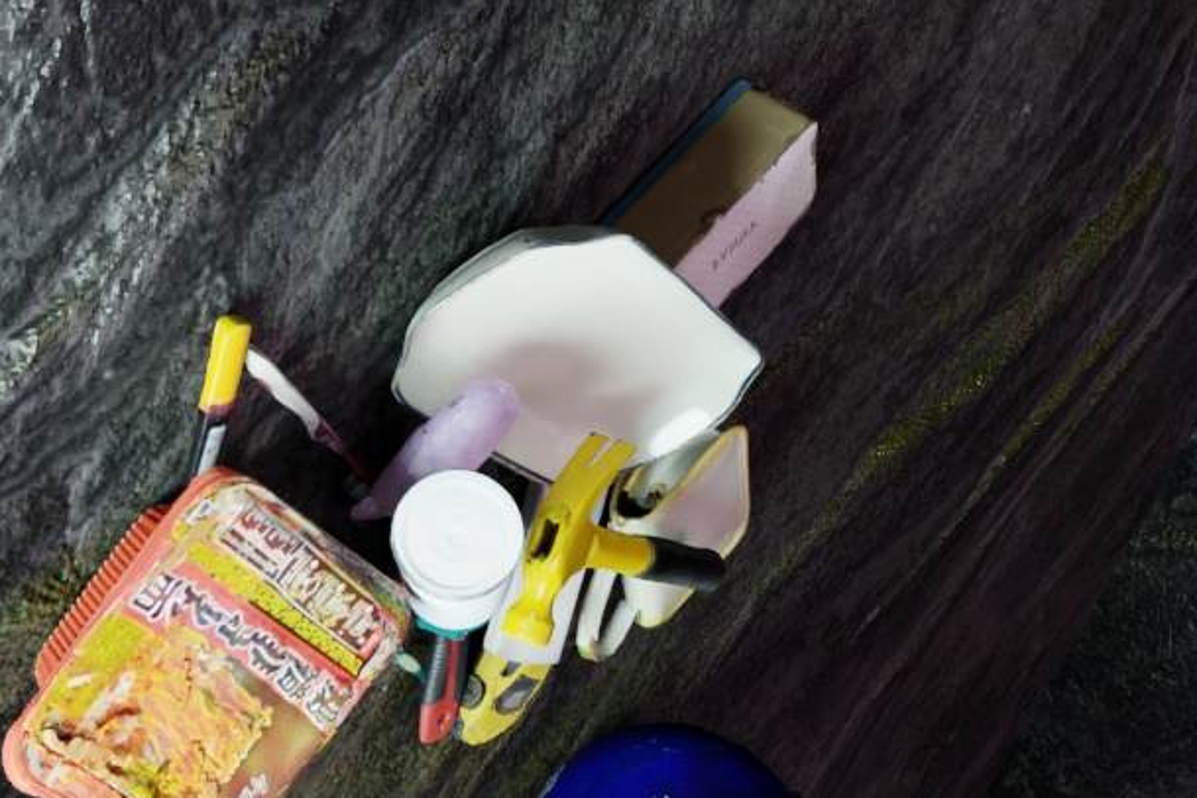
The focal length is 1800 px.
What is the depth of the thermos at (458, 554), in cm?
101.2
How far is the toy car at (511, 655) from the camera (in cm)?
126.2
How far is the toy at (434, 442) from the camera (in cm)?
101.0
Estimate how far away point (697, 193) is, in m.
1.076
